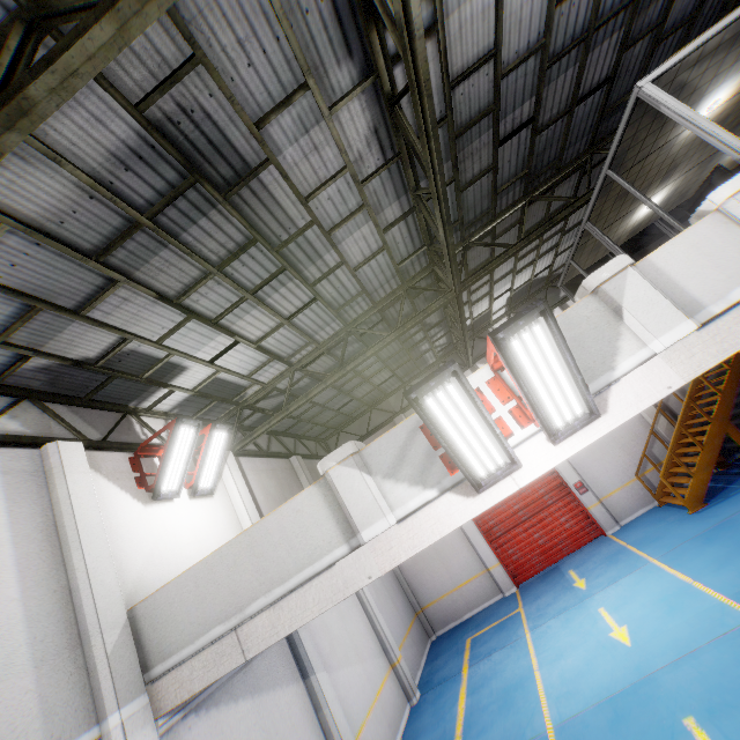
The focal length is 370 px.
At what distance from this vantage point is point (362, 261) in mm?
8266

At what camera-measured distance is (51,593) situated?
4.87 m

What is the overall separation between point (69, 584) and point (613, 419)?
288 inches

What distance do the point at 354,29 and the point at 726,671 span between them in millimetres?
10290

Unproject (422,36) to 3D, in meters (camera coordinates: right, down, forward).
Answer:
(0.55, -3.46, 3.84)

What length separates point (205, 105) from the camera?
4355 millimetres

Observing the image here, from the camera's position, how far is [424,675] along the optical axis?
11.7m

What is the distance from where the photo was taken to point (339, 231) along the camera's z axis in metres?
7.16

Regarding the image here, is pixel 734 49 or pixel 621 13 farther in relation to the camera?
pixel 621 13

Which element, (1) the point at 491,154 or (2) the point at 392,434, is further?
(1) the point at 491,154

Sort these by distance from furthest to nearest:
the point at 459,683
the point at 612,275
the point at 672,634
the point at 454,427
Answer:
the point at 459,683 > the point at 672,634 > the point at 612,275 > the point at 454,427

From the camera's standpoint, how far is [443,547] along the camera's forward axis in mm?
15070

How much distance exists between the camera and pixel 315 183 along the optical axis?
600 cm

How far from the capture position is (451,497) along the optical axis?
439 cm

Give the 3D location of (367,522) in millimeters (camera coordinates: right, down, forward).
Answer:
(-36, 1880, 4574)

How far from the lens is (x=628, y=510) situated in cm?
1356

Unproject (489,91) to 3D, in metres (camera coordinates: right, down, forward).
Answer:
(2.05, -4.77, 6.34)

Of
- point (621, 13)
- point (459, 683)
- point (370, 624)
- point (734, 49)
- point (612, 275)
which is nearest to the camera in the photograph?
point (612, 275)

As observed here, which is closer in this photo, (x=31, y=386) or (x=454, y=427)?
(x=454, y=427)

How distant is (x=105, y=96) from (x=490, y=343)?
4718mm

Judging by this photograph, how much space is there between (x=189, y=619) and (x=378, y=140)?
7661mm

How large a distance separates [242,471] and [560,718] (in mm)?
8589

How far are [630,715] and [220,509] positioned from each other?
8.36m
